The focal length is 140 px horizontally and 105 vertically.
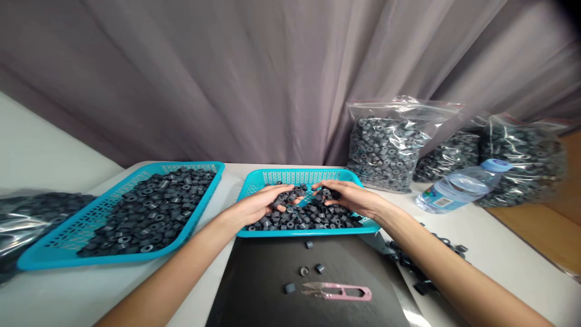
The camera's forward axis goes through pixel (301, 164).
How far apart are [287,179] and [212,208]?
19.8 centimetres

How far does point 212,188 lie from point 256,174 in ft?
0.34

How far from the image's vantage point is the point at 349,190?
10.50 inches

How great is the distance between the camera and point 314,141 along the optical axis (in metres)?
0.41

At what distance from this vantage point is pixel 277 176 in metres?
0.40

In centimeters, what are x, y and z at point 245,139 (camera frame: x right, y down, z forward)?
(-16.3, -9.7, 42.2)

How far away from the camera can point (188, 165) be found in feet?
1.33

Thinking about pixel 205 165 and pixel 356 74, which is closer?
pixel 356 74

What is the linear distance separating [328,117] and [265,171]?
24.1 cm

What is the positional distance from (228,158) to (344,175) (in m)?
0.38

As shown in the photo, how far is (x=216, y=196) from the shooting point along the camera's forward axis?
37.4 centimetres

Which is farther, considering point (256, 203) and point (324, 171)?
point (324, 171)

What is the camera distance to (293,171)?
39.5 centimetres

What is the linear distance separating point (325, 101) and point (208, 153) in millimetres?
410

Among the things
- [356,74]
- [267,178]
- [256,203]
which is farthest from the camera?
[267,178]

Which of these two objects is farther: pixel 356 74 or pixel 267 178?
pixel 267 178

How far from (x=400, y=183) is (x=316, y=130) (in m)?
0.28

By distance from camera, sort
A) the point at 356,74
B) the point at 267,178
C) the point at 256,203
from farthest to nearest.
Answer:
the point at 267,178, the point at 356,74, the point at 256,203

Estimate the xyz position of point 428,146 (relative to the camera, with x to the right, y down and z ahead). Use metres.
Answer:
(0.384, -0.072, 0.436)

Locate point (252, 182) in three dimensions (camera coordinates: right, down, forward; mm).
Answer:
(-124, 62, 365)

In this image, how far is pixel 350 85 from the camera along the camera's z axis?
1.048 feet

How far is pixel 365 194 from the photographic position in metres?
0.26

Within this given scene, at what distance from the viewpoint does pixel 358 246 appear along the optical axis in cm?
27.9
